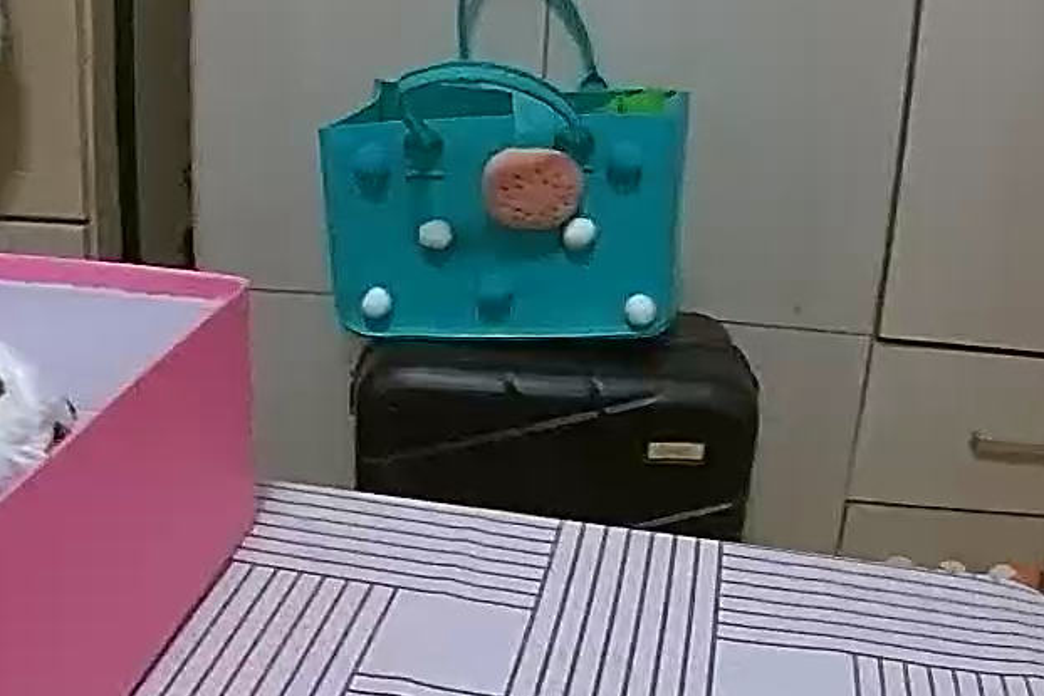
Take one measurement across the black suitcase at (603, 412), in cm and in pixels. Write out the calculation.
Actual size ≈ 35.0 cm
Endpoints: (353, 380), (756, 432)
Size in pixels = √((756 - 353)² + (432 - 380)²) = 406 px
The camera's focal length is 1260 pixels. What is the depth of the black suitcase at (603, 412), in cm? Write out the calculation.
Depth = focal length · actual size / size in pixels = 1260 · 35.0 / 406 = 108.6 cm
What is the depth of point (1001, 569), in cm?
134.0
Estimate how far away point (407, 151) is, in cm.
101.0
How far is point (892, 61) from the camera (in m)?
1.122
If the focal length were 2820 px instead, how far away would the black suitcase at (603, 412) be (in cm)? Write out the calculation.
Depth = focal length · actual size / size in pixels = 2820 · 35.0 / 406 = 243.1 cm
